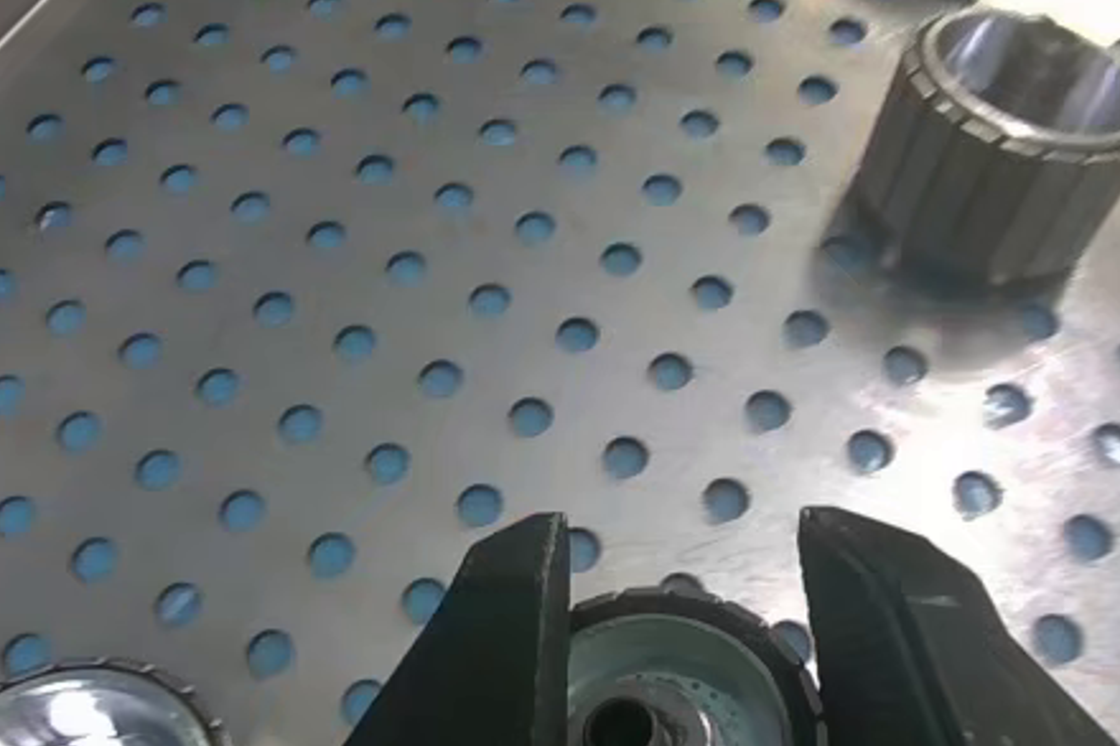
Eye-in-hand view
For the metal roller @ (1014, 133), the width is 3.4 centimeters.
